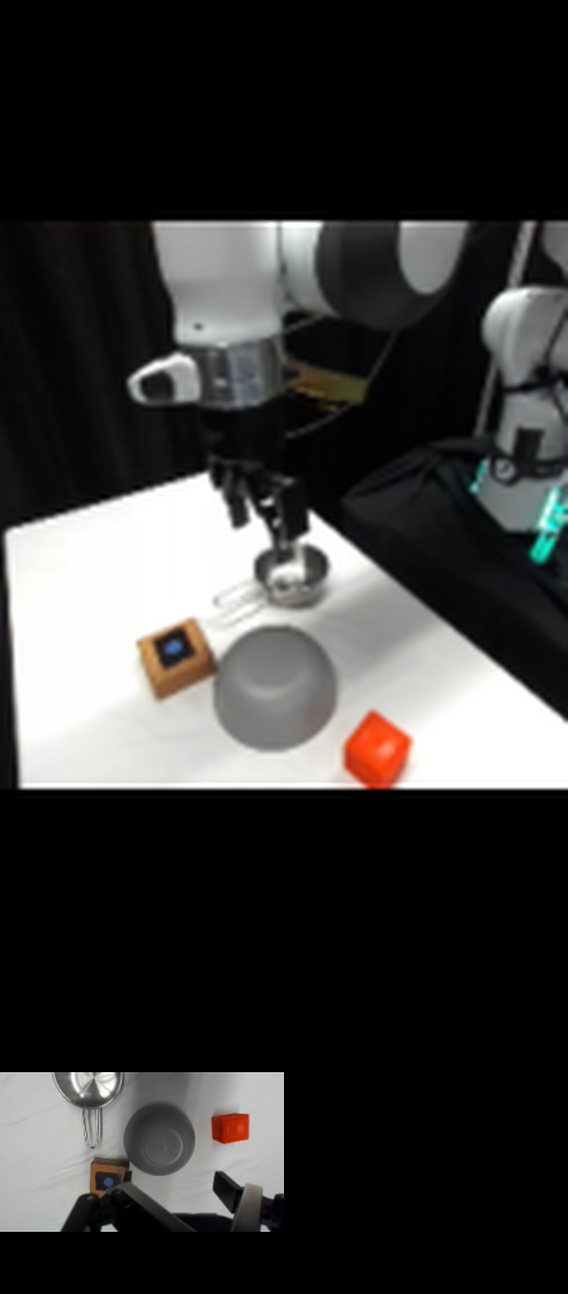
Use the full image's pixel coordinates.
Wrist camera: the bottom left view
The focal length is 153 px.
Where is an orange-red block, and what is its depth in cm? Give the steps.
Pixel: (230, 1128)
Edge pixels: (230, 1114), (230, 1142)
Size in the image = 1142 - 1114 = 28 px
Physical size ≈ 6.3 cm
Depth = focal length * physical size / size in the image = 153 * 6.3 / 28 = 34.4 cm
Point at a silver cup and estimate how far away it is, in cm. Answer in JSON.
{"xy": [89, 1088], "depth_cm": 34.5}
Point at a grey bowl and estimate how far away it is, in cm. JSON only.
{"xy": [159, 1138], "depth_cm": 32.8}
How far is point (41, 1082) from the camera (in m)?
0.344
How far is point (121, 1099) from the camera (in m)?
0.362
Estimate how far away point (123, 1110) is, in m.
0.369
